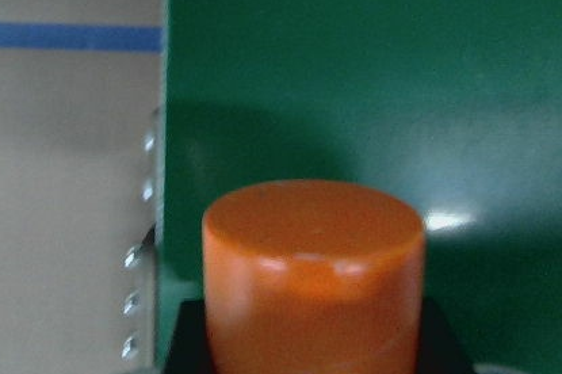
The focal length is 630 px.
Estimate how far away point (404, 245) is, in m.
0.122
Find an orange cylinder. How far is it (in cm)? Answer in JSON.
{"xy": [312, 263], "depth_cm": 11.5}
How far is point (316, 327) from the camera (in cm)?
11.6
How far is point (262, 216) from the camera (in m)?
0.133
